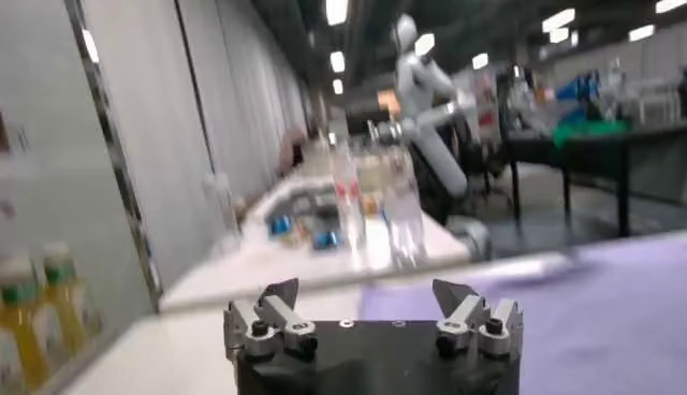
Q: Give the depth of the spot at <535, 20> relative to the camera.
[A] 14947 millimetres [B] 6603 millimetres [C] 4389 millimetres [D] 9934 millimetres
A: C
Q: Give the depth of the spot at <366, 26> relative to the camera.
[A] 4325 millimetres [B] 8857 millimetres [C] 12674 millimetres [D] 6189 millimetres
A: A
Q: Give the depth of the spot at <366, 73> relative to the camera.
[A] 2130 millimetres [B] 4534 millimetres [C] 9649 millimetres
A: B
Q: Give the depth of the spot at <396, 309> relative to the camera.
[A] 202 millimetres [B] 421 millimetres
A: B
